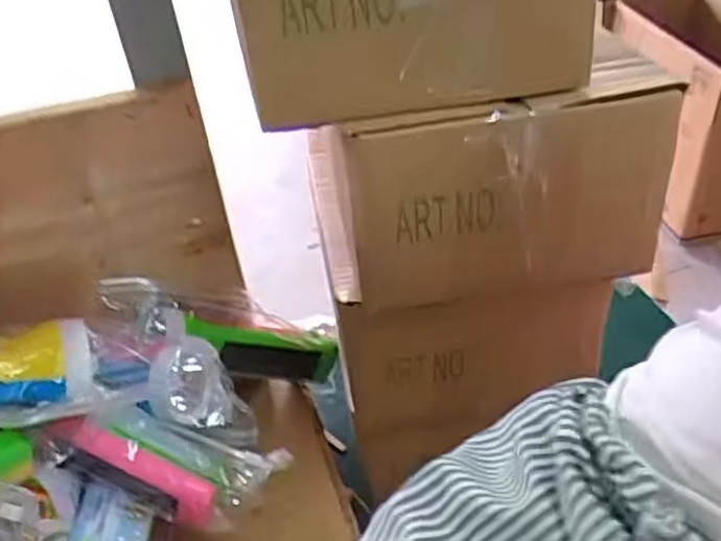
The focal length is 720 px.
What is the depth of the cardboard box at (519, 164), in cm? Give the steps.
Endpoints: (317, 221), (674, 152)
Physical size ≈ 20.6 cm
Size in pixels = √((674 - 317)² + (221 - 152)²) = 364 px
Distance = focal length · physical size / size in pixels = 720 · 20.6 / 364 = 40.7 cm
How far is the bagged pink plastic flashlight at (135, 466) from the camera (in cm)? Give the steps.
Endpoints: (47, 425), (214, 515)
Physical size ≈ 12.4 cm
Size in pixels = √((214 - 47)² + (515 - 425)²) = 190 px
Distance = focal length · physical size / size in pixels = 720 · 12.4 / 190 = 47.0 cm
